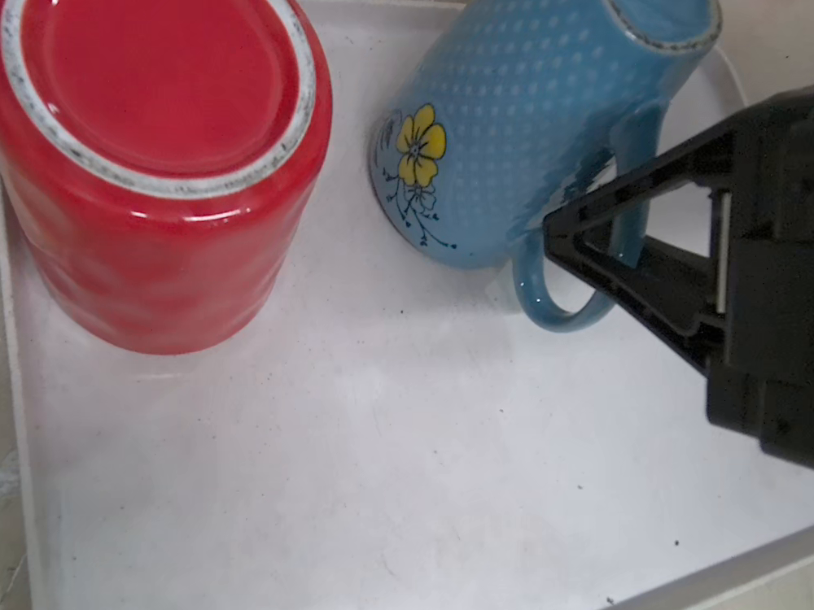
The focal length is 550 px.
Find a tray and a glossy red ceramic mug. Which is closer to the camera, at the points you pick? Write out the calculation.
Tray: pixel (346, 506), depth ≈ 19.3 cm
Glossy red ceramic mug: pixel (150, 65), depth ≈ 12.0 cm
Compare the depths: 12.0 < 19.3
Answer: glossy red ceramic mug
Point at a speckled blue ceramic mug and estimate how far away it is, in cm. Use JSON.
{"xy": [541, 89], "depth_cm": 16.4}
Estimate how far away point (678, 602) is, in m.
0.225
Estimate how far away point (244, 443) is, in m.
0.187
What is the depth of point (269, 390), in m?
0.192
